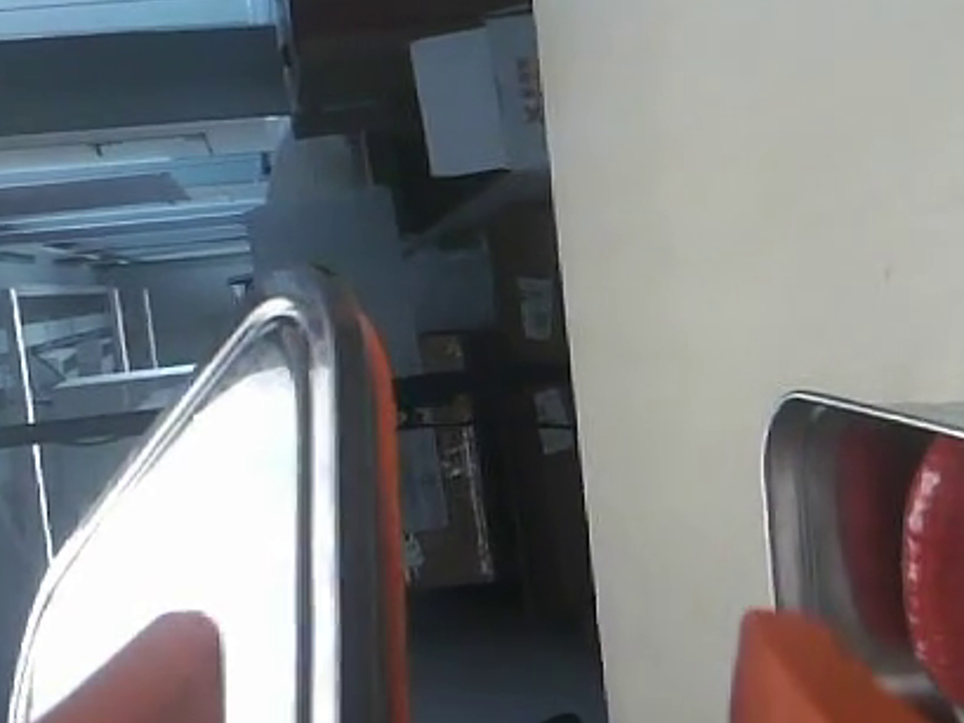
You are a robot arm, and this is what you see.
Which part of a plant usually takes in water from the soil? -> The roots
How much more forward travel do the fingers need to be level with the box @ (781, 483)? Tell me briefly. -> 26.9 centimeters ahead.
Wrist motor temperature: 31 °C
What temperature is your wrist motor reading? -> My wrist motor is reading 31 °C.
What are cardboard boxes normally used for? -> They are normally used for storing, packing and shipping things.
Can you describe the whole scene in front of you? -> A shiny metal object with a rounded corner is close to me on the left, and a pale flat surface with a recess holding something red is on the right. Behind them is a dim area with cardboard boxes and white items, and a brighter area with pale bars or frames lies to the left. Parts of my orange gripper show along the bottom edge.
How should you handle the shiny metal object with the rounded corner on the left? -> I should grip it gently and steadily, since its smooth metal surface could slip or get scratched.
